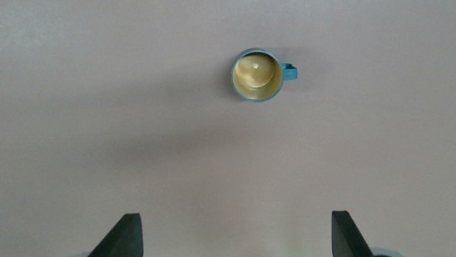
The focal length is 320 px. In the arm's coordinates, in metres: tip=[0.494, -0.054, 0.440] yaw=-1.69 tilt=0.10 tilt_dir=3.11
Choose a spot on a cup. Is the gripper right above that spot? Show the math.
Cup: pixel (259, 74)
Spot straight below the gripper: (247, 81)
Offset right in the picture ≈ 0.021 m
Offset up in the picture ≈ 0.013 m
Picture right, in the arm's axes = (cos(yaw), sin(yaw)) = (cos(-1.69), sin(-1.69)) = (-0.119, -0.993)
Picture up, in the arm's axes = (-sin(yaw), cos(yaw)) = (0.993, -0.119)
Move = offset right * picture right + offset up * picture up = 0.021 * (-0.119, -0.993) + 0.013 * (0.993, -0.119) = (0.010, -0.022) m
Target = tip + move = (0.494, -0.054) + (0.010, -0.022) = (0.504, -0.076) m
Distance to move = sqrt(0.010^2 + (-0.022)^2) = 0.024 m
Lined up (within 0.02 m)? 0.024 >= 0.02, so no
